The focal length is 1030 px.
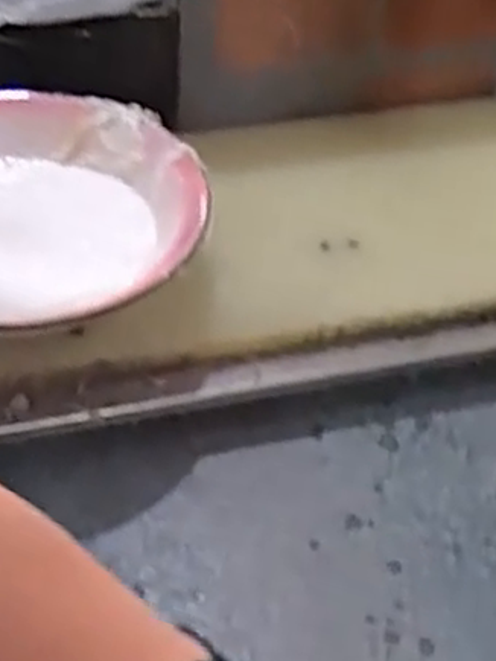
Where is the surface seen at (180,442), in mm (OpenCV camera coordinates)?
(-46, 74, 703)

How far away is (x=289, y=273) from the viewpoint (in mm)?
746

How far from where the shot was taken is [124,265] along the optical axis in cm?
68.0

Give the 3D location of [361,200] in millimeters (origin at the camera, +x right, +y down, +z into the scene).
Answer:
(89, -102, 814)

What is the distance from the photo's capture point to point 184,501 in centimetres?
67.6

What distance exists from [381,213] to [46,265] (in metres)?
0.271

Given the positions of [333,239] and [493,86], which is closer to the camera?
[333,239]

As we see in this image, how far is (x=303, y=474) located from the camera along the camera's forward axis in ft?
2.278

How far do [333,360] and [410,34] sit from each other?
317 millimetres

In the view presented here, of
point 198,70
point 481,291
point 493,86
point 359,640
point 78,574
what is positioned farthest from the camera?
point 493,86

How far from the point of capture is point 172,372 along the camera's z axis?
69.0 cm

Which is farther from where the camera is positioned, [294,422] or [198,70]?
[198,70]

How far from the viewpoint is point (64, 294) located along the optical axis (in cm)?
66.1

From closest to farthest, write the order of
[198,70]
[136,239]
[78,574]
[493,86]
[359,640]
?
[78,574] → [359,640] → [136,239] → [198,70] → [493,86]

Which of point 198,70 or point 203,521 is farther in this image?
point 198,70

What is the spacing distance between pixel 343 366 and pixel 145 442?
14.5cm

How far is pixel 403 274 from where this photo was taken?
30.13 inches

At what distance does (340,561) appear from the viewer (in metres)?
0.652

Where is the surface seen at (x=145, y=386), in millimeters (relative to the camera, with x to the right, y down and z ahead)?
(-68, 36, 687)

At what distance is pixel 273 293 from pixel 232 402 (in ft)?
0.269

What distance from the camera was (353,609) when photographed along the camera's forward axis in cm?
62.6

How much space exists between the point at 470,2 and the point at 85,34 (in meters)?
0.325

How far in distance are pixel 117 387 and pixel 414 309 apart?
220mm
